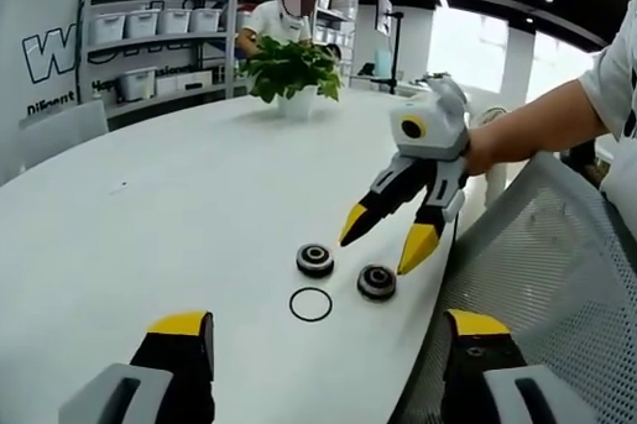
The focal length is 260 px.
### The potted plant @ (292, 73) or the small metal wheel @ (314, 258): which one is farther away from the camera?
The potted plant.

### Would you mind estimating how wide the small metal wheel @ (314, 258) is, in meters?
0.042 m.

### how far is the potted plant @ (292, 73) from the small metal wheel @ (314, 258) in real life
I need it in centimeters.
72.9 cm.

